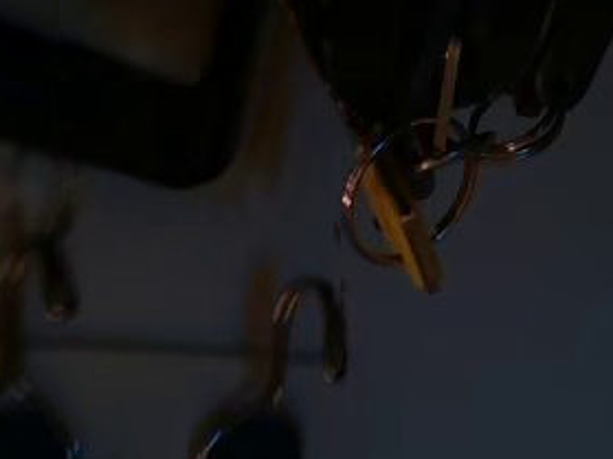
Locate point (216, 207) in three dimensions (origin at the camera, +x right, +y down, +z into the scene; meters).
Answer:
(-0.019, -0.005, 0.189)

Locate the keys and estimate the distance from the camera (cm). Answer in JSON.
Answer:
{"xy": [407, 198], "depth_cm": 11.4}

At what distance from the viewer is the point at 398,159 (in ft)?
0.35

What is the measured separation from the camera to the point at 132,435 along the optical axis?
0.17m

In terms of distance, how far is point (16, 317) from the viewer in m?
0.17

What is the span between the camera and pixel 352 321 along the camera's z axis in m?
0.21

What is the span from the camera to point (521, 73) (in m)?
0.09

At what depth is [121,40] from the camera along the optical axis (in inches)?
6.92

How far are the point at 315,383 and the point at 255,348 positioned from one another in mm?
18

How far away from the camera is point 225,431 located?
186mm

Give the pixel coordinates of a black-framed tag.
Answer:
(12,77)

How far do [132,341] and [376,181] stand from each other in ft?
0.27

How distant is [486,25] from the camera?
0.08 meters

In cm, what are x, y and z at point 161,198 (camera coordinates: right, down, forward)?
(-2.9, -0.6, 18.2)

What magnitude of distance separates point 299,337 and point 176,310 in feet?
0.10
